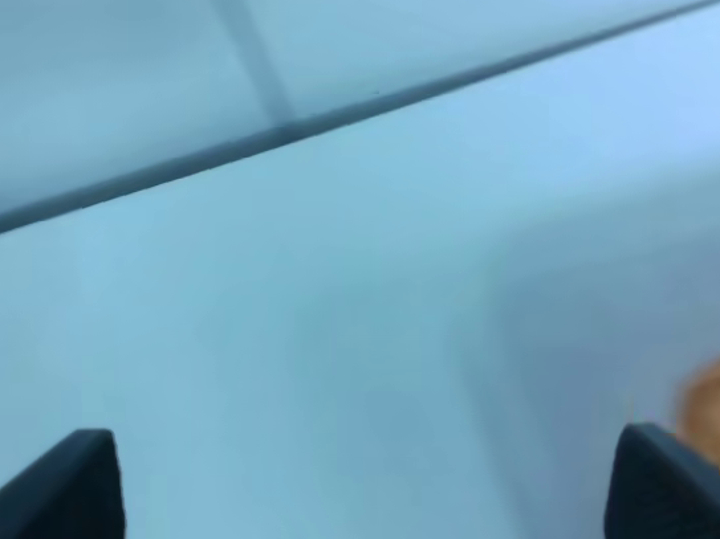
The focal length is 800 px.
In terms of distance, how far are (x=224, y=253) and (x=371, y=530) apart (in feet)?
0.54

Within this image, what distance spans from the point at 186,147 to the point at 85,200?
0.07 metres

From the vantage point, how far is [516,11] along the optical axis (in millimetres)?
440

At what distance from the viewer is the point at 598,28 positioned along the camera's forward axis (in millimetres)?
464

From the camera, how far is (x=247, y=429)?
1.350 ft

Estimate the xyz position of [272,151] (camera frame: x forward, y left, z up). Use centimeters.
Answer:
(44.7, 4.9, 6.5)

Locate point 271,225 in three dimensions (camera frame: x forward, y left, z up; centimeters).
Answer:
(43.6, 4.8, 2.4)

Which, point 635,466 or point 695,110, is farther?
point 695,110

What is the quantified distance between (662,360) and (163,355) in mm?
255

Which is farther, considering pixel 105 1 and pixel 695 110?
pixel 695 110

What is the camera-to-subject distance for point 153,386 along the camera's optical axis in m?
0.42

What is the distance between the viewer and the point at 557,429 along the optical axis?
40.0 centimetres

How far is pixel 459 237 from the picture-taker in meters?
0.43

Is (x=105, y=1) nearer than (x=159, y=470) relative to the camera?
Yes

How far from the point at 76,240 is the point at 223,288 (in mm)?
88

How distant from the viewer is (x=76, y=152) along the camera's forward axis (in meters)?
0.45

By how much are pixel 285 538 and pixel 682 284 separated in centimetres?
23.7

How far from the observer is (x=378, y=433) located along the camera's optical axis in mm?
406

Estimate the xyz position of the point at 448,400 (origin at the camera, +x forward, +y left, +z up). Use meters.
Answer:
(0.408, -0.045, -0.067)

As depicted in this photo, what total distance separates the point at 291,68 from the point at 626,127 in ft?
0.59

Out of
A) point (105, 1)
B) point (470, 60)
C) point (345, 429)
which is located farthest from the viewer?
point (470, 60)

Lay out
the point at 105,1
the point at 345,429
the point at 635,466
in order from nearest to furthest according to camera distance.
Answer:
the point at 635,466 → the point at 105,1 → the point at 345,429

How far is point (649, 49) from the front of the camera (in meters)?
0.45
